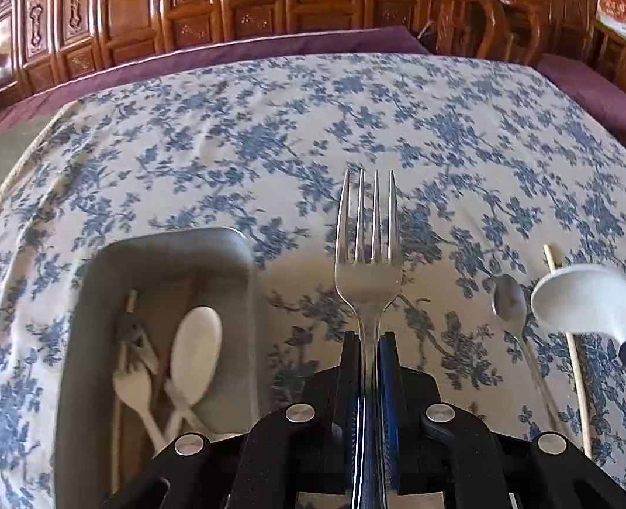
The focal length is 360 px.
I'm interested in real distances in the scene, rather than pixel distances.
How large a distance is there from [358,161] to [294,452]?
1.061ft

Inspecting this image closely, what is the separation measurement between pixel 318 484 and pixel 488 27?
882 millimetres

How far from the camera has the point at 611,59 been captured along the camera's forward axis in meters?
0.92

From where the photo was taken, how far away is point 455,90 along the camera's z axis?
487mm

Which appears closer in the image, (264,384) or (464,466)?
(464,466)

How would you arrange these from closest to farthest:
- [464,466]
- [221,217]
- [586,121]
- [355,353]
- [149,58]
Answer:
1. [464,466]
2. [355,353]
3. [221,217]
4. [586,121]
5. [149,58]

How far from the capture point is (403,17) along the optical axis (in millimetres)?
1055

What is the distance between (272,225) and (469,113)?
0.33 m

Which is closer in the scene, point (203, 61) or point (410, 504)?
point (410, 504)

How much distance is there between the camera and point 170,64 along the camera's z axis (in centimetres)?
96.1

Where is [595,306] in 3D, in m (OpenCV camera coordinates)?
(0.150, 0.029, 0.148)

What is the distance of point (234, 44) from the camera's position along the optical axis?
101.7 centimetres

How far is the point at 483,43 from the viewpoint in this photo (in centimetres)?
65.7

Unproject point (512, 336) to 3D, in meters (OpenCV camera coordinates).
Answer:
(0.142, 0.060, 0.225)

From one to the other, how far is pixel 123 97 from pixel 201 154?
31.3 centimetres

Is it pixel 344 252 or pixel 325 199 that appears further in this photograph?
pixel 325 199

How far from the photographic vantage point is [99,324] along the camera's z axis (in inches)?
8.59

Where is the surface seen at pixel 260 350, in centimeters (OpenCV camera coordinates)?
(-3.6, 6.4, 23.4)

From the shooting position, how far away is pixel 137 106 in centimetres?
50.2

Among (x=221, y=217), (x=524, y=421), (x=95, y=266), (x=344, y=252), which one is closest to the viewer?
(x=344, y=252)

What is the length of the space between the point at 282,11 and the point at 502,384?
49.85 inches

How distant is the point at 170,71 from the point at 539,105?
96.7cm

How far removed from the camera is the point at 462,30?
2.470 ft
